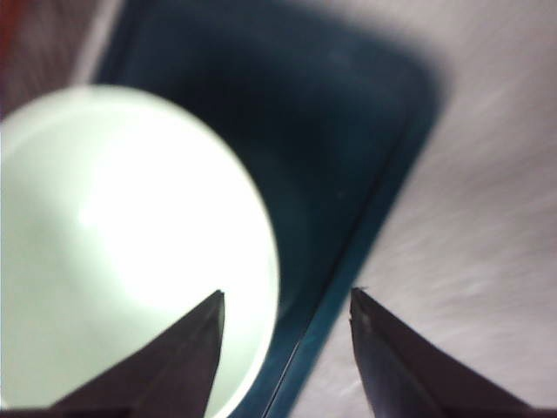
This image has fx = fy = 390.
Between point (104, 84) and point (192, 142), the greater distance from the camera belongs to point (104, 84).
The segment joining point (104, 84) and point (261, 164) has a length of 0.094 m.
The camera depth at point (452, 213) is 0.186 m.
The depth of point (226, 263) is 0.189 m.
Point (261, 164) appears at a camera distance of 0.197 m.
The z-distance from the camera to point (439, 192) is 0.187 m.
The camera is separated from point (333, 186) by 0.191 m.
